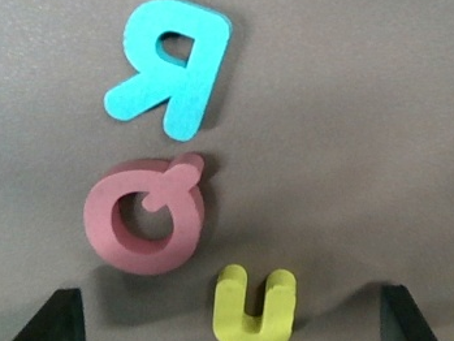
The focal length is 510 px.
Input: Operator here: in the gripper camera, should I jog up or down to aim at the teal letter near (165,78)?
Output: up
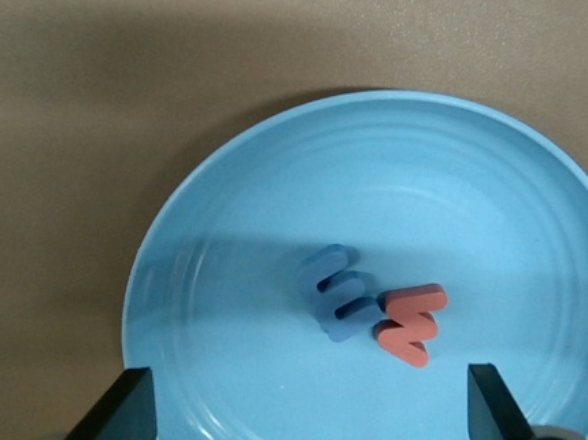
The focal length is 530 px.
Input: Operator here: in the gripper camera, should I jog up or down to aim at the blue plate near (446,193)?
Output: up
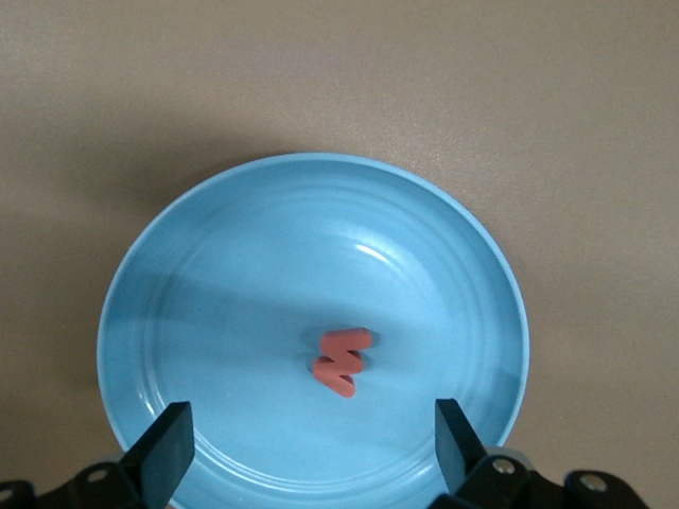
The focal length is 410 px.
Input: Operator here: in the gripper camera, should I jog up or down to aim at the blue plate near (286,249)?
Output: up
